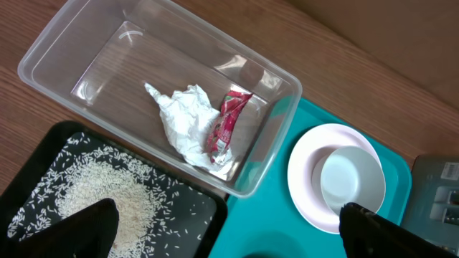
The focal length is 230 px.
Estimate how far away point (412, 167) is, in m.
0.468
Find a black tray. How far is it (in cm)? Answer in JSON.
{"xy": [41, 160], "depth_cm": 32.6}
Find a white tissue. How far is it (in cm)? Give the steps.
Location: (188, 115)
Edge pixels: (168, 138), (216, 117)
Size in pixels = √((216 − 168)² + (138 − 117)²) = 52 px
True size ≈ 8.2 cm
Distance from the camera = focal length × true size / size in pixels = 230 × 8.2 / 52 = 36.3 cm
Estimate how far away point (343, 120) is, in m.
0.451
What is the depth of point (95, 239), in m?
0.080
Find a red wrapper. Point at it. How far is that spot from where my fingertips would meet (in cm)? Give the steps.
Where the fingertips would meet: at (227, 212), depth ≈ 9.5 cm
Red wrapper: at (237, 99), depth ≈ 39.6 cm
Forward = object depth − fingertip depth = 39.6 − 9.5 = 30.1 cm
Right of the fingertips ≈ 1.3 cm
Down from the fingertips ≈ -8.6 cm
Total distance = √(forward² + right² + down²) = √(30.1² + 1.3² + (-8.6)²) = 31.3 cm
